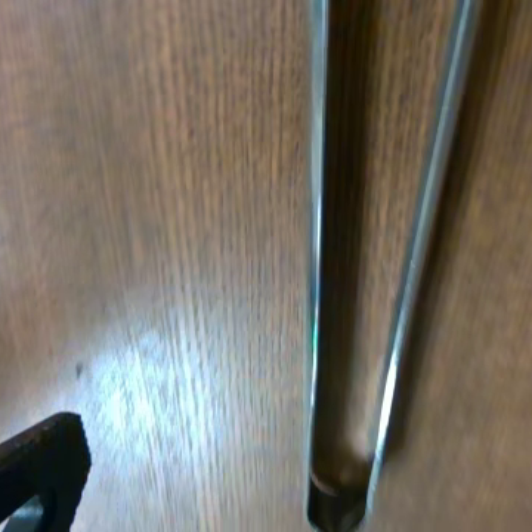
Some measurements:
1. How much more forward travel do the fingers need to be level with the thin metal utensil at (336, 509) in cm?
around 4.7 centimeters
2. To center the thin metal utensil at (336, 509) on the gripper's axis, what sideways and vertical motion is required in cm?
right: 0.7 centimeters, then down: 8.3 centimeters
